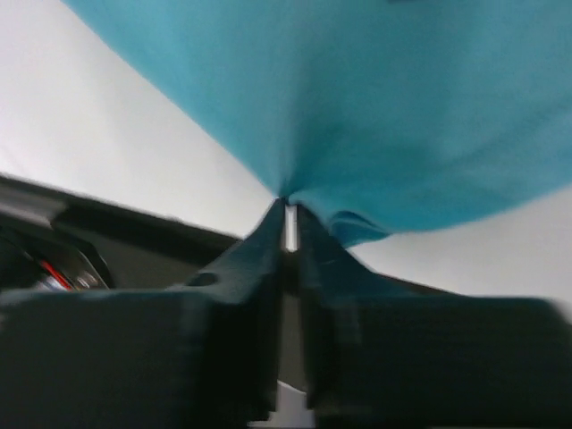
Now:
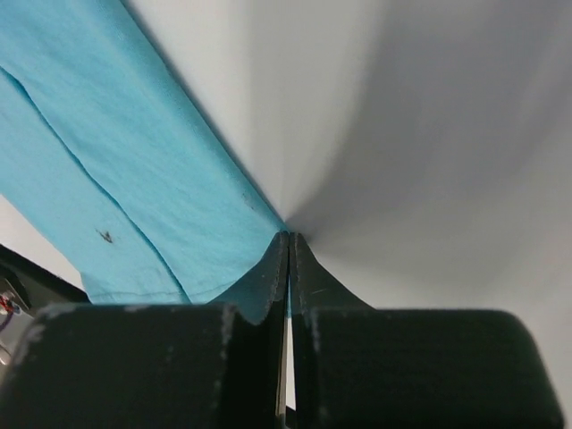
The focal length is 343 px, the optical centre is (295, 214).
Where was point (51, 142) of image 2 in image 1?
out of view
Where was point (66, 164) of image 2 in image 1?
out of view
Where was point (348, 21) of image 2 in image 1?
out of view
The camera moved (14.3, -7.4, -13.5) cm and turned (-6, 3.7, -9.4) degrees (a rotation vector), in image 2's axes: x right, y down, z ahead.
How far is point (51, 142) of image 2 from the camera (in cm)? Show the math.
Match in image 1: out of view, so can't triangulate
Depth ~ 19.0 cm
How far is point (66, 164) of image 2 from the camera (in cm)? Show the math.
Match in image 1: out of view, so can't triangulate
Depth ~ 19.6 cm
